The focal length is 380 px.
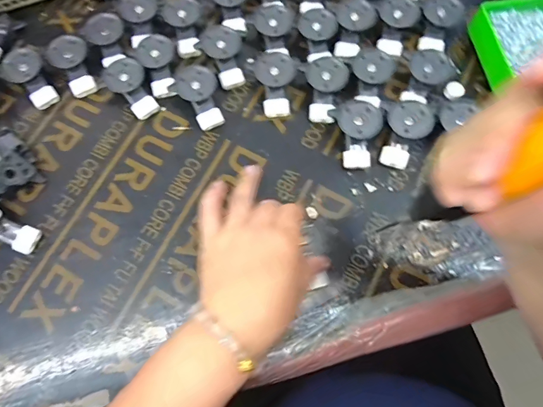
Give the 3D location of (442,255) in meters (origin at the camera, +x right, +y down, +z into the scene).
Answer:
(0.164, 0.052, 0.400)

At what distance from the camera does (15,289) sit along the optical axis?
345mm

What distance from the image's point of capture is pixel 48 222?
372mm

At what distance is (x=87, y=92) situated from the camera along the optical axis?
0.419m

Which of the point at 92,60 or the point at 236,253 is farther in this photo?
the point at 92,60

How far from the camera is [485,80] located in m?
0.460

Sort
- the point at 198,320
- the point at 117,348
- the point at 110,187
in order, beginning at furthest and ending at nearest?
1. the point at 110,187
2. the point at 117,348
3. the point at 198,320

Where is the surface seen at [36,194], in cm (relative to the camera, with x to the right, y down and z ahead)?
(-25.3, -1.0, 38.0)

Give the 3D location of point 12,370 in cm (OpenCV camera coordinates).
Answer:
(-23.9, 15.5, 32.1)

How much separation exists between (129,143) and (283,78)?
0.184 m

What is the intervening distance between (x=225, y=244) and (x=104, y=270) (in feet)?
0.493

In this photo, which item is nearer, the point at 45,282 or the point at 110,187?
the point at 45,282

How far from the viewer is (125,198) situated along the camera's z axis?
0.389 metres

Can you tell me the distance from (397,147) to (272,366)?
253 millimetres

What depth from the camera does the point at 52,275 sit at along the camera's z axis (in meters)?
0.353

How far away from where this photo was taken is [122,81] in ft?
1.326

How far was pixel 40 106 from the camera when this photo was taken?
0.406m

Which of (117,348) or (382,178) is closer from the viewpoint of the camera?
(117,348)

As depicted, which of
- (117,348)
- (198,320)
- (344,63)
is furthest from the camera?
(344,63)

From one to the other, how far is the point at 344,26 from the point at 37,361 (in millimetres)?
471

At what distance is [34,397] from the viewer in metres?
0.318

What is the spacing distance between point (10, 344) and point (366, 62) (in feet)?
1.520

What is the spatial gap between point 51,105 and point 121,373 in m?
0.307
